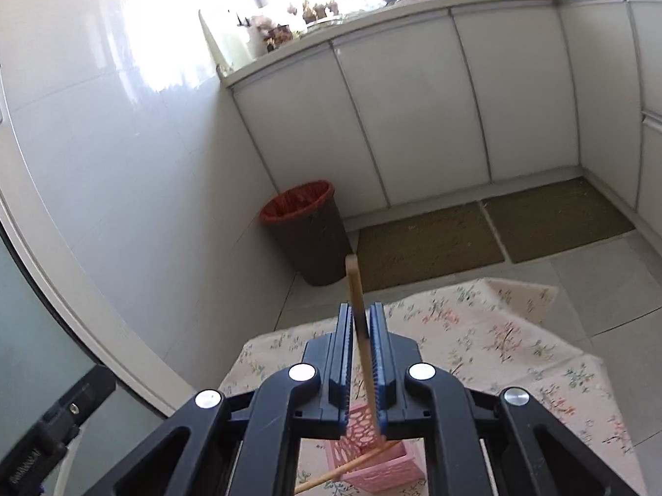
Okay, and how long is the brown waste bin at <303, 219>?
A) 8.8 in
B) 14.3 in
B)
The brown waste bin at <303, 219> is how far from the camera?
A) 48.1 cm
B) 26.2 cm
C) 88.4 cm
C)
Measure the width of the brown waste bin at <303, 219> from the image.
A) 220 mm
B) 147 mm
A)
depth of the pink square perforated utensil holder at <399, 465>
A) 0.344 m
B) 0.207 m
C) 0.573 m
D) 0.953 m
B)
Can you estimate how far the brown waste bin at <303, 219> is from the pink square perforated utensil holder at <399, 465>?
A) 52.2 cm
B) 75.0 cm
B)
